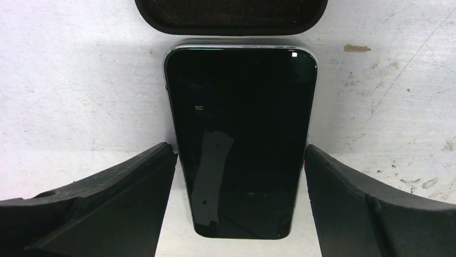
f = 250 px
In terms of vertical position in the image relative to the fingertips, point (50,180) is further down.
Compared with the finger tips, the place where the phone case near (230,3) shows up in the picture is higher.
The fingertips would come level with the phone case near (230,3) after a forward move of 2.1 cm.
